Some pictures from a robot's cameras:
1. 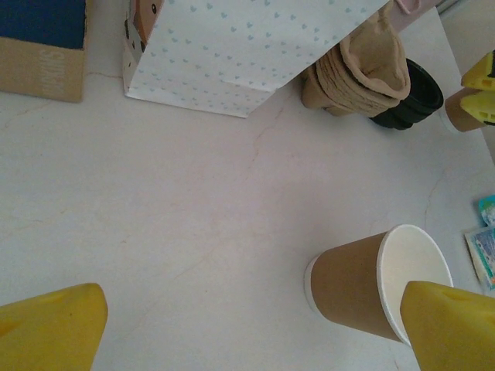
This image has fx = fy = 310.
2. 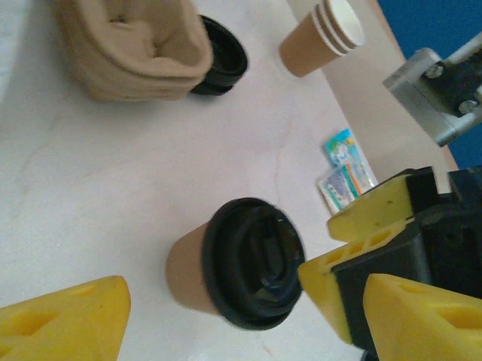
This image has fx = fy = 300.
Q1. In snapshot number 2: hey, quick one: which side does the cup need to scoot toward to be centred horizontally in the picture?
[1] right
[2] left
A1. 2

